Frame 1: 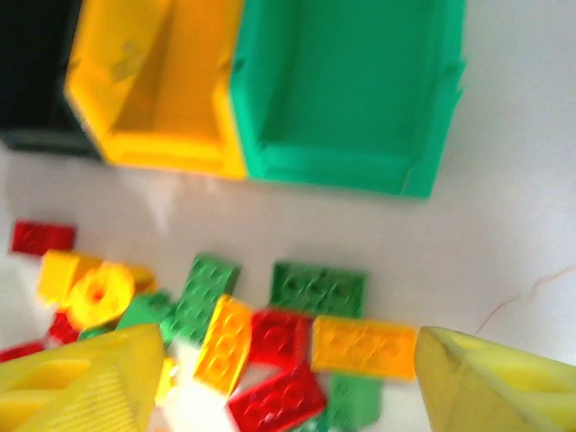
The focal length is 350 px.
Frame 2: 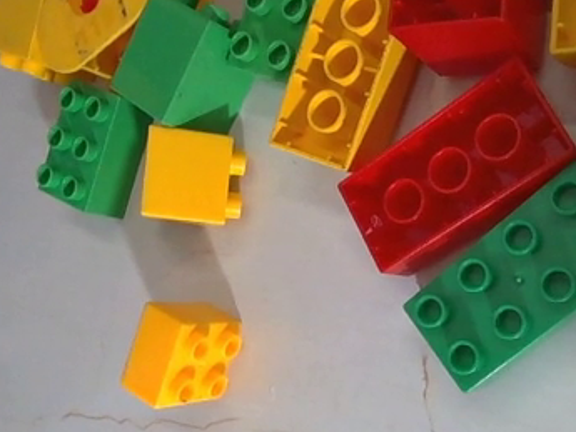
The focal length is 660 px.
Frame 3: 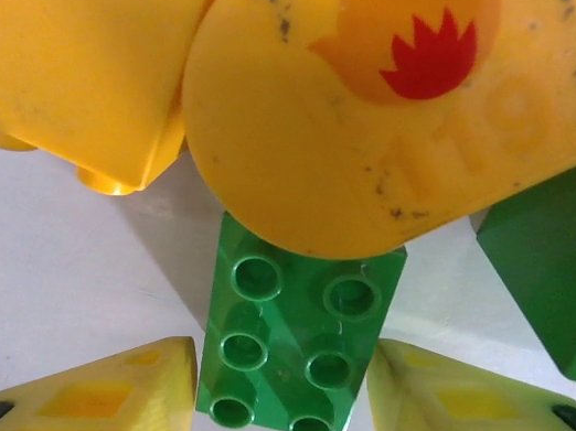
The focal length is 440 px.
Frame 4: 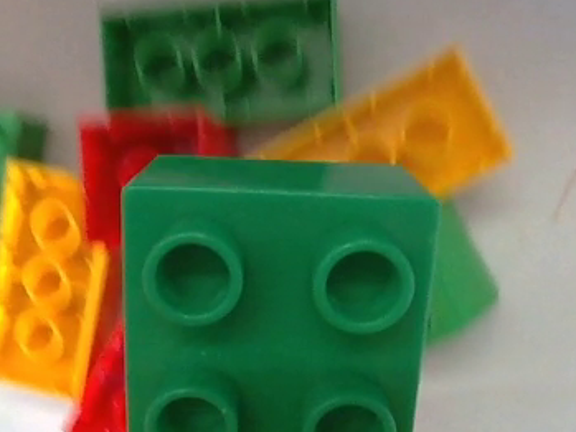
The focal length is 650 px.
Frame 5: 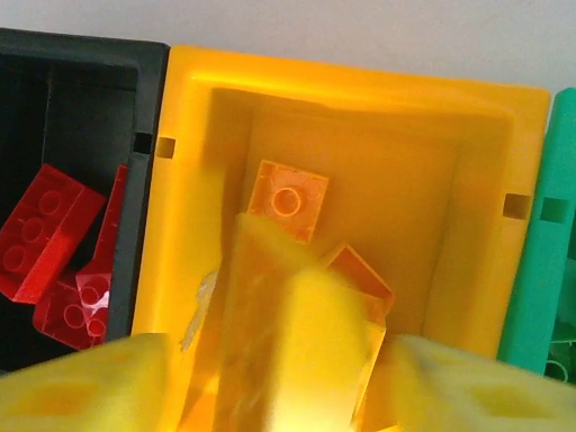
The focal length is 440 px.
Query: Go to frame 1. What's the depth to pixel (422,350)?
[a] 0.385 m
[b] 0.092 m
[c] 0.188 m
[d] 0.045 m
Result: [b]
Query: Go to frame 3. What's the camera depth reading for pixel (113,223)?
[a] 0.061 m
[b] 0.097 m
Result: [b]
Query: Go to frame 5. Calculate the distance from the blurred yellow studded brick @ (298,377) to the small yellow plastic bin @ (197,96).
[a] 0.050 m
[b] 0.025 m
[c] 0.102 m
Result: [c]
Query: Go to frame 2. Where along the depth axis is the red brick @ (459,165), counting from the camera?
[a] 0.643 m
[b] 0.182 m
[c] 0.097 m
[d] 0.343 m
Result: [b]
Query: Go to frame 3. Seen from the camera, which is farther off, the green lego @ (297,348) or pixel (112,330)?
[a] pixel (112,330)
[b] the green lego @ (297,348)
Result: [a]
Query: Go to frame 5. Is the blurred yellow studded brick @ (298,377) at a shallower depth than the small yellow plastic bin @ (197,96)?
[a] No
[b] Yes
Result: [b]
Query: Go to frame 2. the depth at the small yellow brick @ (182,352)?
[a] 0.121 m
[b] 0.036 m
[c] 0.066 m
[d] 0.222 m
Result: [d]
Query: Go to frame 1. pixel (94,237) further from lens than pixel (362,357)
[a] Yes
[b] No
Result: [a]
